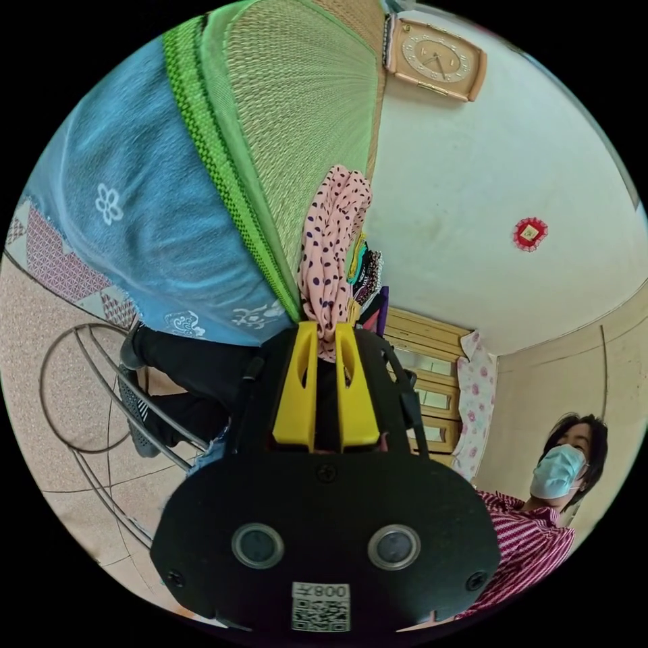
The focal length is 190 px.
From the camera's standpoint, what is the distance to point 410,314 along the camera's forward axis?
2475 mm

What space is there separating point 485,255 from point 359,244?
1.140m

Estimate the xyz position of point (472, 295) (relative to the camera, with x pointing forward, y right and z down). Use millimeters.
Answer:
(1761, 1653, -393)

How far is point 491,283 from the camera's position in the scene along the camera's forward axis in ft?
4.850

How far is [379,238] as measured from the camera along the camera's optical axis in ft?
5.034

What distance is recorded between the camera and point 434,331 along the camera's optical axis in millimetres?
2388

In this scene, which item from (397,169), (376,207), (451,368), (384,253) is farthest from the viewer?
(451,368)

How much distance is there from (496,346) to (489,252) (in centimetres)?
242.2

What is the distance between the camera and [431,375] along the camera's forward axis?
223.7cm

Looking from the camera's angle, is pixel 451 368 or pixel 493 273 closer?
pixel 493 273

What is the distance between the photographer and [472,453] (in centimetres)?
172.4

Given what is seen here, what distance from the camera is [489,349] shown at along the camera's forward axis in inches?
108.86

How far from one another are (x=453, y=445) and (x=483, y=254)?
2.244m

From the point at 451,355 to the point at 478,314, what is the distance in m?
0.658

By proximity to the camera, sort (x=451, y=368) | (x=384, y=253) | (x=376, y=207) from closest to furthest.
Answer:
(x=376, y=207) → (x=384, y=253) → (x=451, y=368)

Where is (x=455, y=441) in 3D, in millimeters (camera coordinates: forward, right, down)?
(1867, 1668, 1448)

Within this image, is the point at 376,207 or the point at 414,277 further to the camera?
the point at 414,277

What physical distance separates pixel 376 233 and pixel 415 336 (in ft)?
4.848

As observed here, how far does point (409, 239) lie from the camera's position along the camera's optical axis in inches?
56.15

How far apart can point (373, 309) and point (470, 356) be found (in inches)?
65.34

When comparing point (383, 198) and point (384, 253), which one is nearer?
point (383, 198)

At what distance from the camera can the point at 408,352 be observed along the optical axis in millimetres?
2357

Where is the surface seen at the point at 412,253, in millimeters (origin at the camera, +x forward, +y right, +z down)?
(1565, 795, -705)
